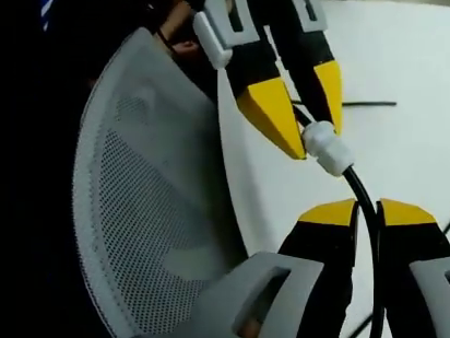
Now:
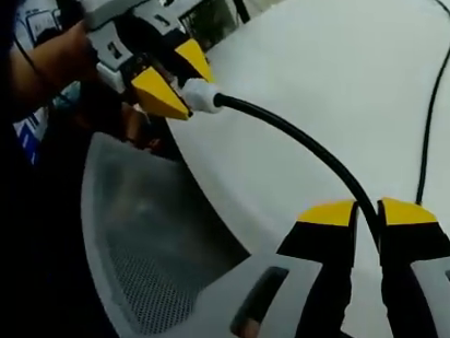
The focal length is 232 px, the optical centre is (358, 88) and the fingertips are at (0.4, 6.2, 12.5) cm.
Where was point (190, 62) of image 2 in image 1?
[326, 96]
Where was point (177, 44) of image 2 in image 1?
[317, 58]
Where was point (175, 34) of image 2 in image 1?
[318, 38]
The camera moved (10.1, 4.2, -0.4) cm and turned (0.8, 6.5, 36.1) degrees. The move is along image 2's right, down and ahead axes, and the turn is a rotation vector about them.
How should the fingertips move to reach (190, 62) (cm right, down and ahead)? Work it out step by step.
In image 1: (326, 96)
Lens distortion: too large to triangulate
Depth by eye ≈ 13.6 cm
Right of the camera ≈ -12.3 cm
Down from the camera ≈ -1.9 cm
Offset = (right, down, depth) − fingertips = (-12.3, -1.9, 13.6) − (0.4, 6.2, 12.5) = (-12.7, -8.1, 1.1) cm
If I closed now, would that point be between the fingertips? no
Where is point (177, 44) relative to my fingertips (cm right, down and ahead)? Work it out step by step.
In image 1: (317, 58)
Lens distortion: too large to triangulate
Depth by eye ≈ 13.7 cm
Right of the camera ≈ -14.1 cm
Down from the camera ≈ -3.4 cm
Offset = (right, down, depth) − fingertips = (-14.1, -3.4, 13.7) − (0.4, 6.2, 12.5) = (-14.5, -9.6, 1.2) cm
If I closed now, would that point be between the fingertips? no
